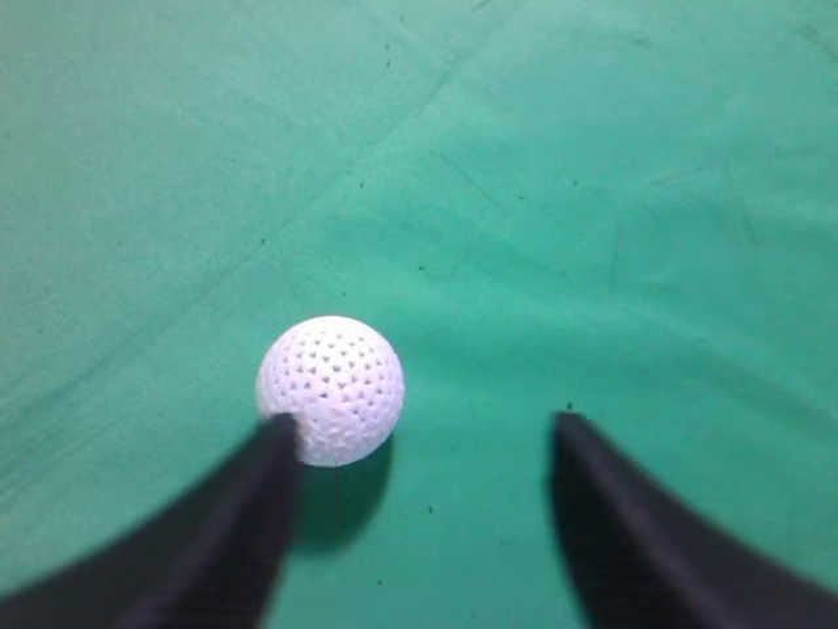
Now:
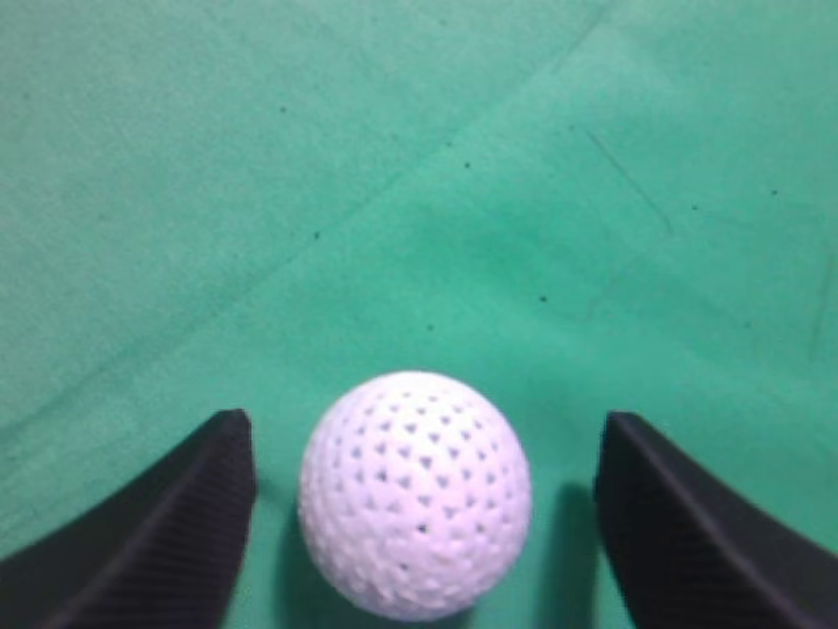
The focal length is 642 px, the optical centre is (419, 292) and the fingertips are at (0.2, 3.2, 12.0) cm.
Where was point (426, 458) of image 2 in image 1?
[326, 356]
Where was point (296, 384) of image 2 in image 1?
[257, 339]
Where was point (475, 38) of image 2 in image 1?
[360, 101]
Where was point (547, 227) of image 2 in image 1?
[420, 221]
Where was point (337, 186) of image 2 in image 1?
[273, 208]
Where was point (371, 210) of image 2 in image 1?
[297, 221]
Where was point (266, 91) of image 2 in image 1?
[221, 150]
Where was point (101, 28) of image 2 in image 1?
[111, 121]
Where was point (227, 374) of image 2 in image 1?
[210, 337]
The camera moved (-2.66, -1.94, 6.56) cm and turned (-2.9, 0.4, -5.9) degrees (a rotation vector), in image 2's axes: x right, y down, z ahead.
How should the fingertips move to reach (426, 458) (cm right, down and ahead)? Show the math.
In image 1: (326, 356)
Lens distortion: small
Without the rotation = (326, 356) rotated by (2.9, -0.4, 5.9) degrees = (317, 313)
Disparity in y = 313 − 458 = -145 px
Pixels from centre = 313 − 292 = 21 px
Depth = (focal length × move down − pixels from centre × move ahead) ÷ disparity = (642 × (-1.94) − 21 × 6.56) ÷ (-145) = (-1245.48 − 137.76) ÷ (-145) = -1383.24 ÷ (-145) = 9.5 cm
Right of the camera = (x − centre x) × depth ÷ focal length = (426 − 419) × 9.5 ÷ 642 = 0.1 cm
Down from the camera = (y − centre y) × depth ÷ focal length = (458 − 292) × 9.5 ÷ 642 = 2.5 cm
Offset = (right, down, depth) − fingertips = (0.1, 2.5, 9.5) − (0.2, 3.2, 12.0) = (-0.1, -0.7, -2.5) cm
Between the fingers? maybe
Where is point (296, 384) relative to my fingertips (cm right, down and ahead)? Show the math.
In image 1: (257, 339)
Lens distortion: small
Without the rotation = (257, 339) rotated by (2.9, -0.4, 5.9) degrees = (250, 289)
Disparity in y = 289 − 384 = -95 px
Pixels from centre = 289 − 292 = -3 px
Depth = (focal length × move down − pixels from centre × move ahead) ÷ disparity = (642 × (-1.94) − (-3) × 6.56) ÷ (-95) = (-1245.48 − (-19.68)) ÷ (-95) = -1225.8 ÷ (-95) = 12.9 cm
Right of the camera = (x − centre x) × depth ÷ focal length = (296 − 419) × 12.9 ÷ 642 = -2.5 cm
Down from the camera = (y − centre y) × depth ÷ focal length = (384 − 292) × 12.9 ÷ 642 = 1.8 cm
Offset = (right, down, depth) − fingertips = (-2.5, 1.8, 12.9) − (0.2, 3.2, 12.0) = (-2.7, -1.4, 0.9) cm
Between the fingers? maybe
